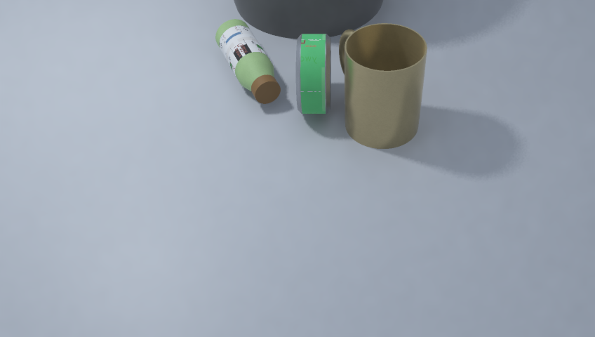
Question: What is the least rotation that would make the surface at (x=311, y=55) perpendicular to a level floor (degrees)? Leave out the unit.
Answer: 65

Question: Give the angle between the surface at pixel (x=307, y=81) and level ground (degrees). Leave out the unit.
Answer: 62

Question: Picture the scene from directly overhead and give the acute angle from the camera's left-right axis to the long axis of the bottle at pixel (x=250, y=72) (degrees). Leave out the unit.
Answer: 68

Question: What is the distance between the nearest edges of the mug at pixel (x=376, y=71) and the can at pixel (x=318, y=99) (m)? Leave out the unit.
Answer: 0.009

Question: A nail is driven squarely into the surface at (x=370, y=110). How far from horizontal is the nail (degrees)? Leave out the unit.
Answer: 1

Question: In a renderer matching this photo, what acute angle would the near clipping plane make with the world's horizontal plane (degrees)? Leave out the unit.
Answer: 45

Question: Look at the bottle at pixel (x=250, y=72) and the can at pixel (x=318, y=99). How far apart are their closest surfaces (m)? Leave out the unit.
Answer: 0.020

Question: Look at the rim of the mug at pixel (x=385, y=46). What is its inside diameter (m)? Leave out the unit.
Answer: 0.078

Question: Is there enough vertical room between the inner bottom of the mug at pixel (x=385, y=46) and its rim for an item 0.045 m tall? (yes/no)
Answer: yes

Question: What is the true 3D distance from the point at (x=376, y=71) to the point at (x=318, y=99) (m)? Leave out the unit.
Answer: 0.086

